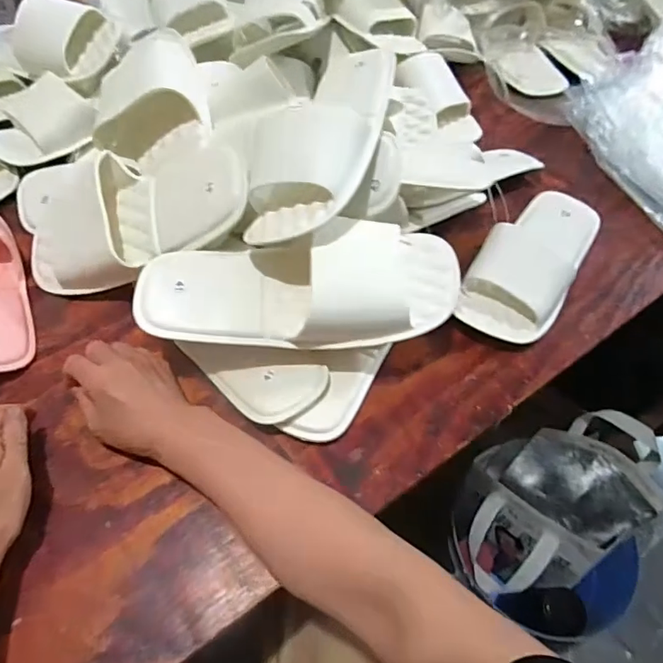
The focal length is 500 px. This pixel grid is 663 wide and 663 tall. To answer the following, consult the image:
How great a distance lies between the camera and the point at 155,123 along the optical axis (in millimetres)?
494

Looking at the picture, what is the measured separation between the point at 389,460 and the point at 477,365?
132 millimetres

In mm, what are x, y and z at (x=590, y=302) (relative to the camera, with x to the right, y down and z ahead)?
(273, -31, 531)

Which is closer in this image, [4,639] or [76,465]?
[4,639]

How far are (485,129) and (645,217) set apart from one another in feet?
0.783

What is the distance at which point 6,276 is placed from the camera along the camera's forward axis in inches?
20.17

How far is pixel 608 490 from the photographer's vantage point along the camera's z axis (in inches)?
31.58

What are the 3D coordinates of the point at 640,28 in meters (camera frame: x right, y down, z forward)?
(0.520, -0.510, 0.848)

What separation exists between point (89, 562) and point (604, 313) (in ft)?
1.722

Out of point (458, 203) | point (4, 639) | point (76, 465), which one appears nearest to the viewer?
point (4, 639)

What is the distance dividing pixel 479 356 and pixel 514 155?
0.271 meters

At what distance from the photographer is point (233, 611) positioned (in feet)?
1.204

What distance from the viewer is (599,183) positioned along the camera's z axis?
25.69 inches

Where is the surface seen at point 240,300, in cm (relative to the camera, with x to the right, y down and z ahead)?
(-7.8, -2.6, 43.4)

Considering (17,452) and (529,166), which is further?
(529,166)

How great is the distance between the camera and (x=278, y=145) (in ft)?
1.424

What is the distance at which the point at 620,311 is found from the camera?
1.738ft

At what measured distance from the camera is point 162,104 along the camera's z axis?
47.5cm

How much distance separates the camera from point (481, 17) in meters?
0.766

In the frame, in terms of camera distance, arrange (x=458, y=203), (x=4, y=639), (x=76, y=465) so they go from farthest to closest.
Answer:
(x=458, y=203), (x=76, y=465), (x=4, y=639)

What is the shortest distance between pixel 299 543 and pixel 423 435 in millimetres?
150

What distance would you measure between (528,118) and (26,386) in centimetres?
68.2

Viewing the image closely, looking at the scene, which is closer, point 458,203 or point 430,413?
point 430,413
